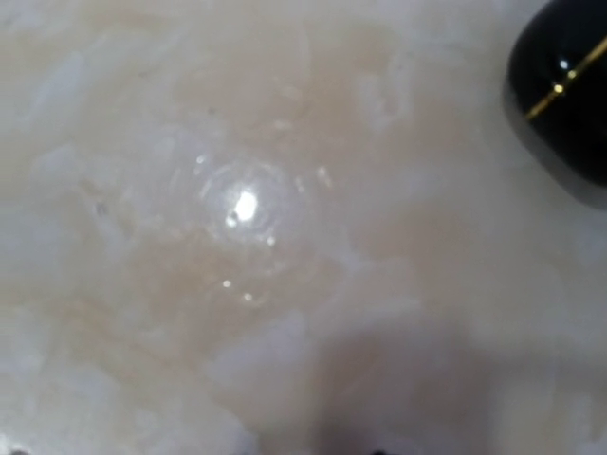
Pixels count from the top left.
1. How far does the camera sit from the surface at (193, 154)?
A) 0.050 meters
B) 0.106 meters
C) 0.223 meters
B) 0.106 meters
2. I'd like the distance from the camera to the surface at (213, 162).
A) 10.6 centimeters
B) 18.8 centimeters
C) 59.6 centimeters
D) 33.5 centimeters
A) 10.6 centimeters
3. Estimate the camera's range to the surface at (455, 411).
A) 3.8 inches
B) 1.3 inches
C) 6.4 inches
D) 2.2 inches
A) 3.8 inches
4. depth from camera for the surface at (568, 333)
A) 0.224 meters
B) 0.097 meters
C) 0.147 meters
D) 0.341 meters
B) 0.097 meters
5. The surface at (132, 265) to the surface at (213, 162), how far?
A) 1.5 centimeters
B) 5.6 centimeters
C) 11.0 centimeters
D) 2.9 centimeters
D) 2.9 centimeters
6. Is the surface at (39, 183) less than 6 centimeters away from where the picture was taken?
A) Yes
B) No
B) No
